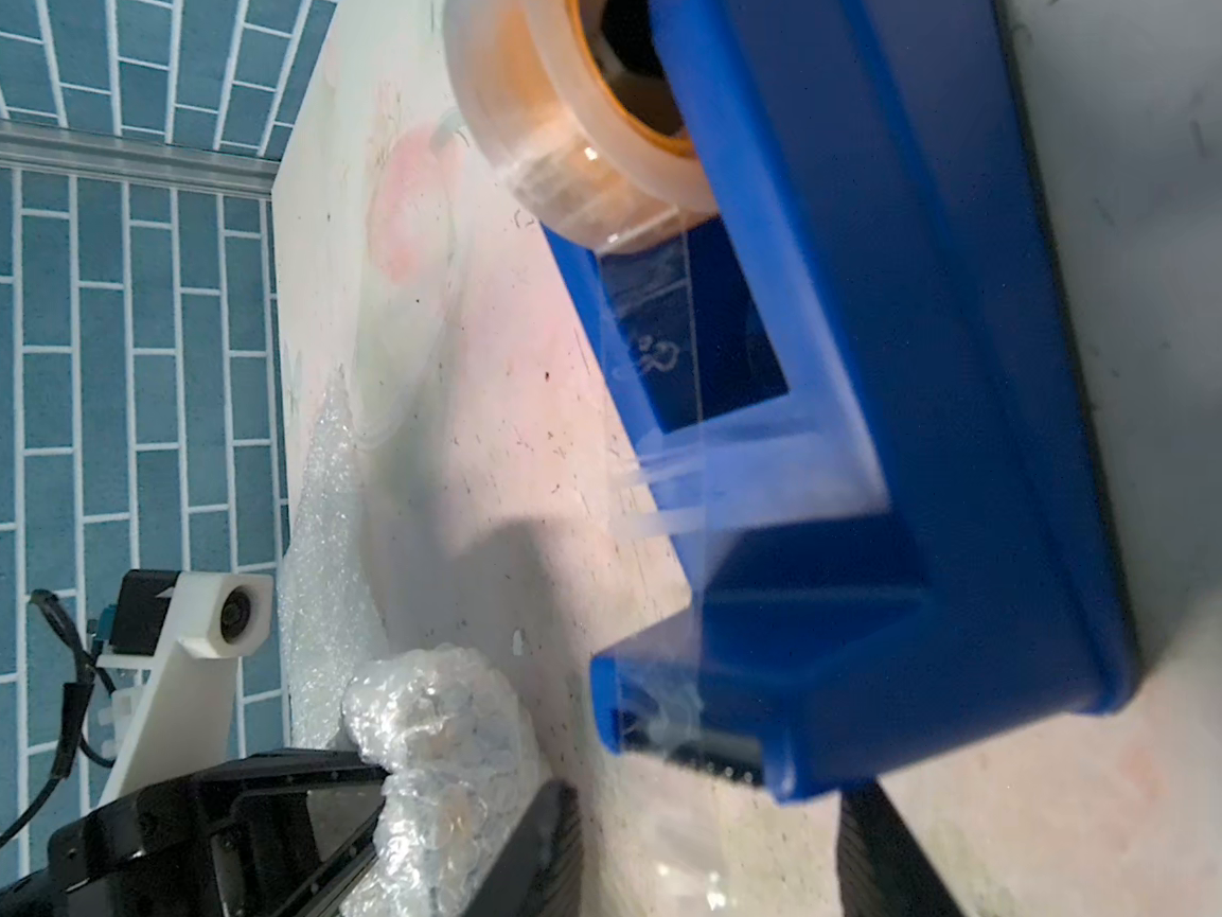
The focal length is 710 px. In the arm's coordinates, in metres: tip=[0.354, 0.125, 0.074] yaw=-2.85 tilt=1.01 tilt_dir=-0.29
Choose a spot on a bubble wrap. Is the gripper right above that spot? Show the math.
Bubble wrap: at (436, 713)
Going straight down, the gripper lands at: (961, 687)
Gap right in the image ≈ -0.165 m
Gap up in the image ≈ -0.048 m
Image right, in the arm's axes = (cos(yaw), sin(yaw)) = (cos(-2.85), sin(-2.85)) = (-0.958, -0.287)
Image up, in the arm's axes = (-sin(yaw), cos(yaw)) = (0.287, -0.958)
Move = gap right * image right + gap up * image up = -0.165 * (-0.958, -0.287) + (-0.048) * (0.287, -0.958) = (0.144, 0.093) m
Target = tip + move = (0.354, 0.125) + (0.144, 0.093) = (0.498, 0.218) m
Distance to move = sqrt(0.144^2 + 0.093^2) = 0.171 m
Lined up (within 0.02 m)? 0.171 >= 0.02, so no
